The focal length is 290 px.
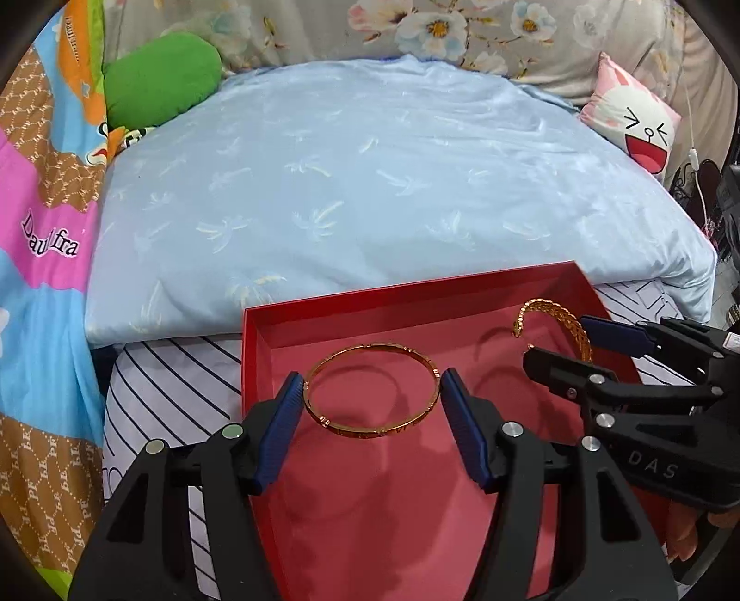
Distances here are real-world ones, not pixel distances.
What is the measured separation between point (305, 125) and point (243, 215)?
0.660 ft

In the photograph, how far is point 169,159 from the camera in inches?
11.45

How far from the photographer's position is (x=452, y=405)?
94mm

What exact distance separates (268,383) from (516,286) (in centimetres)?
18.2

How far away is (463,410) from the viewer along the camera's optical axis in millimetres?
83

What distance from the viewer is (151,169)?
10.95 inches

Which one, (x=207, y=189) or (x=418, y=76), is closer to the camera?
(x=207, y=189)

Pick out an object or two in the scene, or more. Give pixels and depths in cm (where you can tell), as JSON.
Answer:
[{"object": "light blue pillow", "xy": [370, 176], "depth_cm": 25.0}, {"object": "woven gold cuff", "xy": [578, 328], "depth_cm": 14.9}, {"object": "red box", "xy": [416, 291], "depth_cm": 16.8}, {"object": "thin gold bangle", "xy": [373, 393]}]

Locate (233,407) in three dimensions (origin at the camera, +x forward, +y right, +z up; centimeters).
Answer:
(16.2, -9.0, -7.1)

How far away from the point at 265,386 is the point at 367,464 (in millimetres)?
76

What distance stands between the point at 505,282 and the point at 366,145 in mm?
218

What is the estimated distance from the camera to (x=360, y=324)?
0.181 meters

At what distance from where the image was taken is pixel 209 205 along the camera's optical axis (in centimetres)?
22.0

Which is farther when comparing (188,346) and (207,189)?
(207,189)

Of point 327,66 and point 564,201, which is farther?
point 327,66

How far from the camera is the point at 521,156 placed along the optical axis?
1.024ft

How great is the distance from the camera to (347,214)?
0.217m

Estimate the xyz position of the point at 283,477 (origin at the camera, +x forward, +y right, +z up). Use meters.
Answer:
(0.138, -0.051, -0.104)
